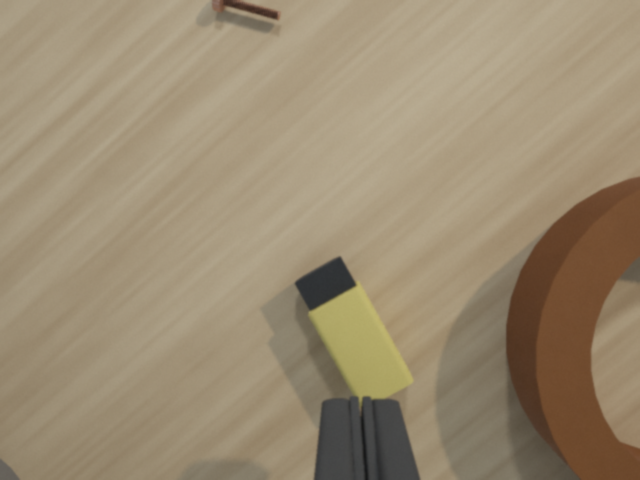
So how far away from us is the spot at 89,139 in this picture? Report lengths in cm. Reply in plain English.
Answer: Relative to the camera, the spot at 89,139 sits at a depth of 15.9 cm.
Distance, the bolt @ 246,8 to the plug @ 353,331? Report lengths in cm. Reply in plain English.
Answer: Going straight from the bolt @ 246,8 to the plug @ 353,331 covers 10.6 cm.
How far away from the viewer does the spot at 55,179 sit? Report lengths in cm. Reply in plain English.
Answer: The spot at 55,179 is at a depth of 16.0 cm.
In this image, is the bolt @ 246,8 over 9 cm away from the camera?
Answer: yep
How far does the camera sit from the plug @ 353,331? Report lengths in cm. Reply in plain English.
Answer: The distance between the camera and the plug @ 353,331 comes out to 14.3 cm.
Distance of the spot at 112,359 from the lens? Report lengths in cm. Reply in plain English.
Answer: The spot at 112,359 appears at a camera distance of 16.2 cm.
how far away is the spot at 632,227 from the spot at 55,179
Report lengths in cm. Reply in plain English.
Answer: Measured in 3D, the distance from the spot at 55,179 to the spot at 632,227 is 17.7 cm.
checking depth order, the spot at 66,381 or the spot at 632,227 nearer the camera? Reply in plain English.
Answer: When the spot at 66,381 and the spot at 632,227 are compared by distance to the camera, the closer is the spot at 632,227.
